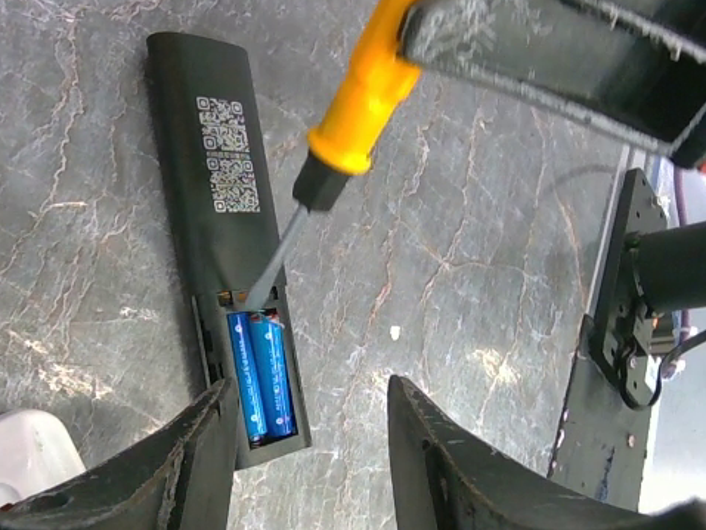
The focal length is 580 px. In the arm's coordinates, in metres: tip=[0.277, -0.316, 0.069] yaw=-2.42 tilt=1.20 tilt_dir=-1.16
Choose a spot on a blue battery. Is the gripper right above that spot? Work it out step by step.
Blue battery: pixel (253, 409)
Spot straight below the gripper: (196, 408)
Error right in the image ≈ 0.016 m
Error up in the image ≈ 0.000 m
Image right, in the arm's axes = (cos(yaw), sin(yaw)) = (cos(-2.42), sin(-2.42)) = (-0.751, -0.661)
Image up, in the arm's axes = (-sin(yaw), cos(yaw)) = (0.661, -0.751)
Move = error right × image right + error up × image up = 0.016 × (-0.751, -0.661) + 0.000 × (0.661, -0.751) = (-0.012, -0.011) m
Target = tip + move = (0.277, -0.316) + (-0.012, -0.011) = (0.265, -0.327) m
Length of the move = √((-0.012)² + (-0.011)²) = 0.016 m
Lined up (within 0.02 m)? 0.016 < 0.02, so yes
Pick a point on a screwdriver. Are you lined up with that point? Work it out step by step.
Screwdriver: pixel (380, 80)
Spot straight below the gripper: (196, 408)
Error right in the image ≈ -0.005 m, after correcting for the viewing angle (in raw pixels, the point is right of the landing spot)
Error up in the image ≈ 0.071 m
Image right, in the arm's axes = (cos(yaw), sin(yaw)) = (cos(-2.42), sin(-2.42)) = (-0.751, -0.661)
Image up, in the arm's axes = (-sin(yaw), cos(yaw)) = (0.661, -0.751)
Move = error right × image right + error up × image up = -0.005 × (-0.751, -0.661) + 0.071 × (0.661, -0.751) = (0.051, -0.050) m
Target = tip + move = (0.277, -0.316) + (0.051, -0.050) = (0.328, -0.366) m
Length of the move = √(0.051² + (-0.050)²) = 0.071 m
Lined up (within 0.02 m)? 0.071 ≥ 0.02, so no
